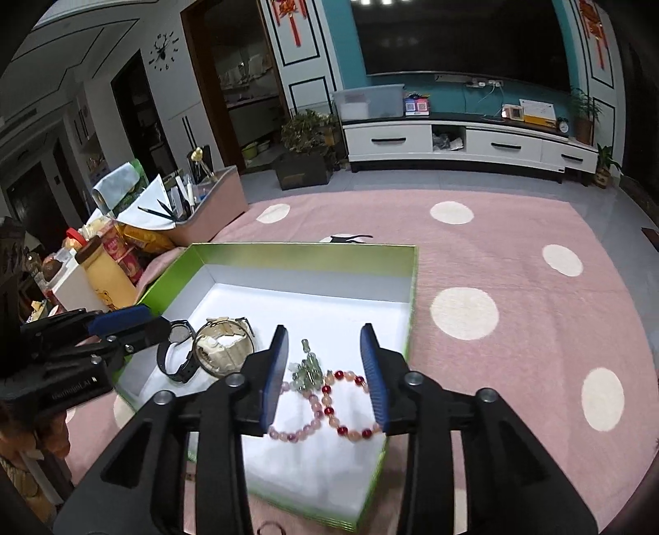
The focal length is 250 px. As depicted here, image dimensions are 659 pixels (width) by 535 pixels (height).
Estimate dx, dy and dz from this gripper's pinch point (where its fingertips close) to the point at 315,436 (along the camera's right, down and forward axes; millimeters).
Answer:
(-9, 95, 36)

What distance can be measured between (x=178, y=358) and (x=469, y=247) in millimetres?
388

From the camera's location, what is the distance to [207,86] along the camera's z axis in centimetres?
187.7

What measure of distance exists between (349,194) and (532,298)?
0.360 meters

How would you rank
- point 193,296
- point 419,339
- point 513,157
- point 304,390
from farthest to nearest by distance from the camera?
point 513,157 → point 193,296 → point 419,339 → point 304,390

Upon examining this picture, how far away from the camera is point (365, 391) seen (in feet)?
0.613

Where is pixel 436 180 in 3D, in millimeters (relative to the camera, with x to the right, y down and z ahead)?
(712, -565, 1463)

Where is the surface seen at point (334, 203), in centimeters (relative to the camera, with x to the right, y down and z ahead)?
(1.6, -11.6, 45.6)

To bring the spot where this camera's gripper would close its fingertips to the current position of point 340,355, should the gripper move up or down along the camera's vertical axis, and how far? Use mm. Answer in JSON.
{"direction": "down", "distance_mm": 43}

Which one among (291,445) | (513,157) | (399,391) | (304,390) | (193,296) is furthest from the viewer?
(513,157)

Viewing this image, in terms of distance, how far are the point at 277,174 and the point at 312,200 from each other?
140.3cm

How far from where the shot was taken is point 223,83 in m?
2.959

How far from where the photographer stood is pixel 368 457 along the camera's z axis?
144 millimetres

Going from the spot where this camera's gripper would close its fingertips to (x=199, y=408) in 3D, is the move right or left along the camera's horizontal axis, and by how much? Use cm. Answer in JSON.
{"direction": "left", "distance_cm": 4.0}

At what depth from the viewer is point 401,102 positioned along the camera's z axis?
1.346 m

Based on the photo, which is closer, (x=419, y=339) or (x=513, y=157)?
(x=419, y=339)

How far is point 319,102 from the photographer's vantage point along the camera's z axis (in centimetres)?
172.0

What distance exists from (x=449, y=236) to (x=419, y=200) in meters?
0.113

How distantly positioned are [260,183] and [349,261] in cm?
208.1

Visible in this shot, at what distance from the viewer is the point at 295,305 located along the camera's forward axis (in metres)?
0.281

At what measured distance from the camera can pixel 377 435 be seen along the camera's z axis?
156 millimetres

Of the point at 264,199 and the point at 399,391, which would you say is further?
the point at 264,199

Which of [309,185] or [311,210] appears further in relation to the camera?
[309,185]

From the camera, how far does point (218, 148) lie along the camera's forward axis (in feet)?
7.504

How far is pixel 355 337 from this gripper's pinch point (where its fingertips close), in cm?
11.1

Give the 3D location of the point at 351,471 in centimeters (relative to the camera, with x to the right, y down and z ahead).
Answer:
(1.8, 14.6, 13.8)

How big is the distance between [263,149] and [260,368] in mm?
3643
